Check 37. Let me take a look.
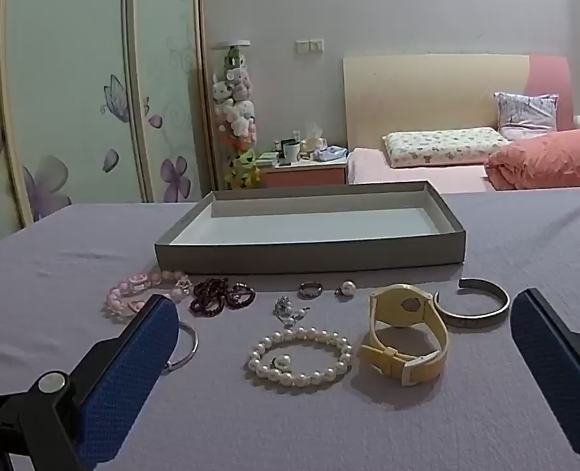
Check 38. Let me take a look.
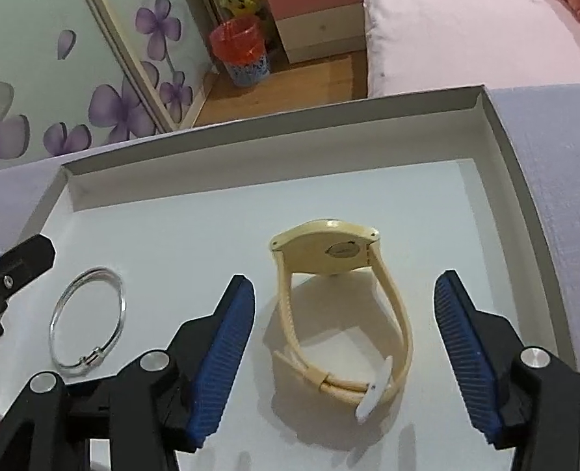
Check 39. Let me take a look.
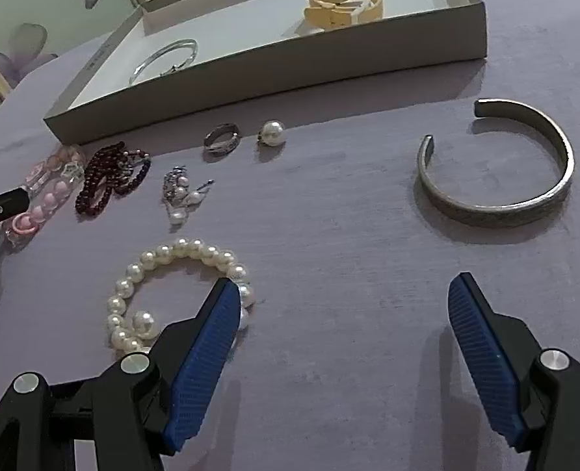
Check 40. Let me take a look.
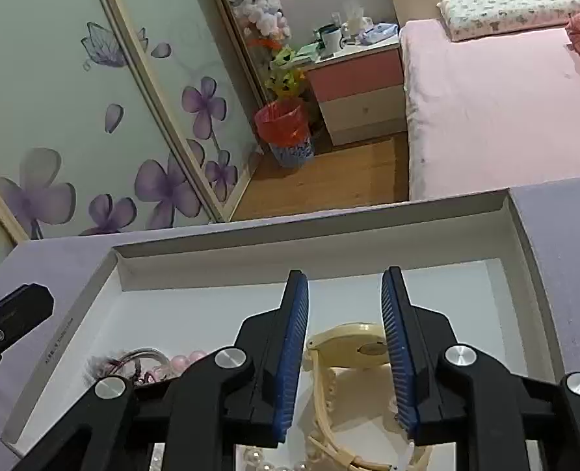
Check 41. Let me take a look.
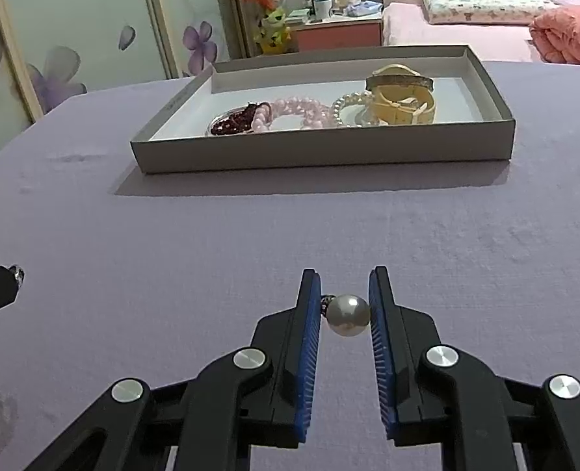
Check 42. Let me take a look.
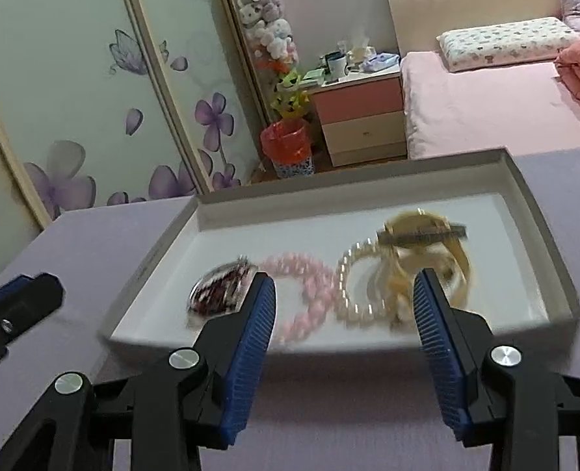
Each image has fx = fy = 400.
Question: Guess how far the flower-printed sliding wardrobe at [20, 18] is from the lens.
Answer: Looks like 33.0 inches.

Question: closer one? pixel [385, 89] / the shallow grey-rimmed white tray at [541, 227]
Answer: It looks like the shallow grey-rimmed white tray at [541, 227] is nearer.

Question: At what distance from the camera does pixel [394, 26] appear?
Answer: I'd estimate 72.0 inches.

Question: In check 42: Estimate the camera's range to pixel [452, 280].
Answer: Pixel [452, 280] sits about 9.3 inches away.

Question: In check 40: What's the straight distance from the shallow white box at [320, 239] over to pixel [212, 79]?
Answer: Close to 68.6 inches.

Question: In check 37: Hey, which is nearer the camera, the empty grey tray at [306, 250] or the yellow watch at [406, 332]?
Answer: Pretty sure it's the yellow watch.

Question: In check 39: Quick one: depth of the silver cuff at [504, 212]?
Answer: Its depth is about 5.1 inches.

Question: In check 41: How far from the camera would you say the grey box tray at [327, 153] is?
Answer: The grey box tray at [327, 153] sits about 11.9 inches away.

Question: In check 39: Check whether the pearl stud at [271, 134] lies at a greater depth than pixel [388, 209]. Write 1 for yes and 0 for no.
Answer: 1

